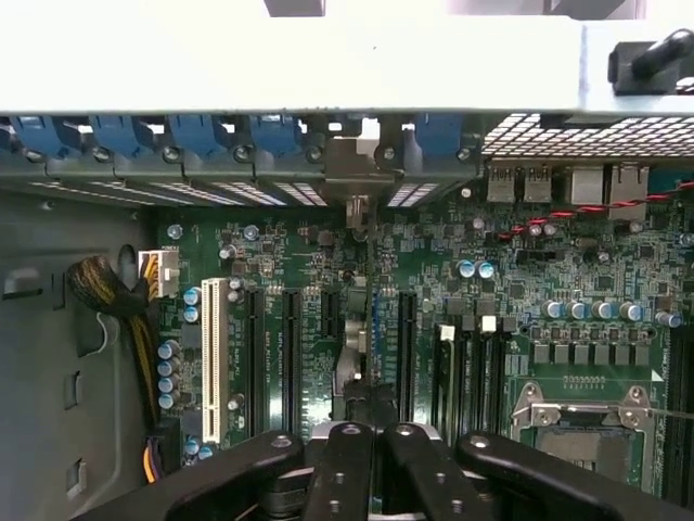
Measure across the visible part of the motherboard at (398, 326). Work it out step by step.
Physical size ≈ 27.3 cm
Edges: (161, 312), (669, 344)
Size in the image = √((669 − 161)² + (344 − 312)²) = 509 px
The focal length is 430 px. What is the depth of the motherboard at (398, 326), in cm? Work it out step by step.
Depth = focal length × physical size / size in the image = 430 × 27.3 / 509 = 23.1 cm
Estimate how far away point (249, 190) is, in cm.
15.6
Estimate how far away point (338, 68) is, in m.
0.076
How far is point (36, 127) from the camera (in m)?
0.107
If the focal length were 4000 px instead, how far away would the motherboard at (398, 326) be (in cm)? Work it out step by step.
Depth = focal length × physical size / size in the image = 4000 × 27.3 / 509 = 214.5 cm
